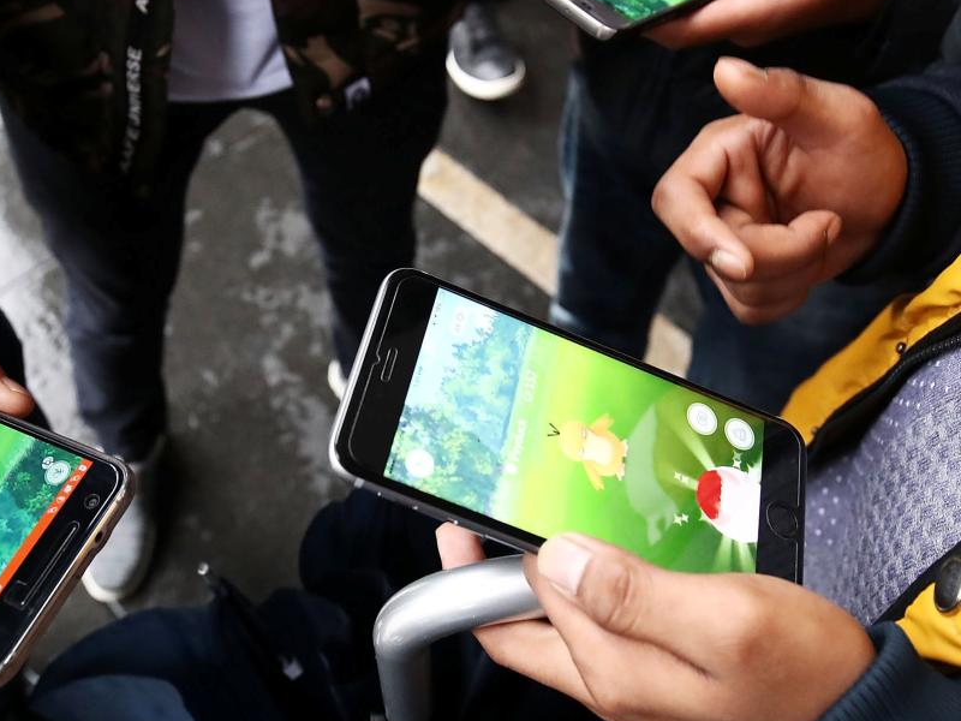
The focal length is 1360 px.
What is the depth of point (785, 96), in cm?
90.9
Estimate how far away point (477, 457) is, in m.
0.825
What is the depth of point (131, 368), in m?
1.472
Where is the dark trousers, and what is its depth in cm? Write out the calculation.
Location: (153, 234)
Endpoints: (69, 309), (437, 127)
Apparent size = sqrt((437 - 69)^2 + (309 - 127)^2) = 411 px
True size ≈ 40.6 cm
Distance = focal length * true size / apparent size = 1360 * 40.6 / 411 = 134.3 cm
